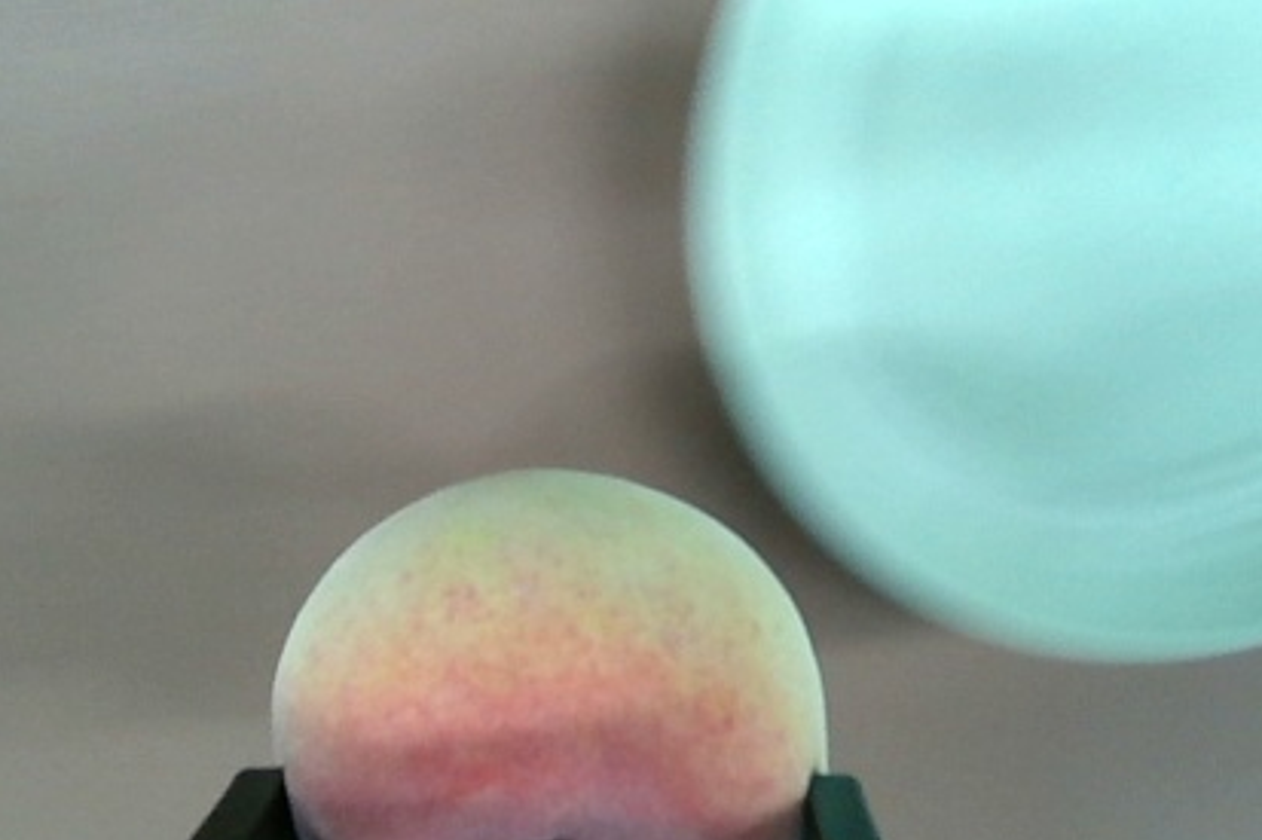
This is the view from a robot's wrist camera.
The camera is 26.4 cm above the table.
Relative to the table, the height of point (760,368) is 1.8 cm.
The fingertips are 12.9 cm off the table.
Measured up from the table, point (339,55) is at 0.0 cm.
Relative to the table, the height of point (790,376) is 1.5 cm.
